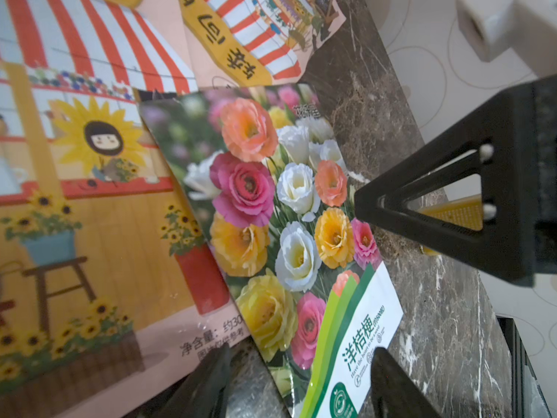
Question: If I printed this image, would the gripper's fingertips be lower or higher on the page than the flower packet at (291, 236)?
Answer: Lower

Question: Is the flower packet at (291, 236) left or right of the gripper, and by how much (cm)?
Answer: Left 0.3 centimetres

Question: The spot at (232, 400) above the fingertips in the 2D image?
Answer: No

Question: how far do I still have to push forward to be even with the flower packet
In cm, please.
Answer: 5.0 centimetres

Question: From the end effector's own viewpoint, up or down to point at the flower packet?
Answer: Up

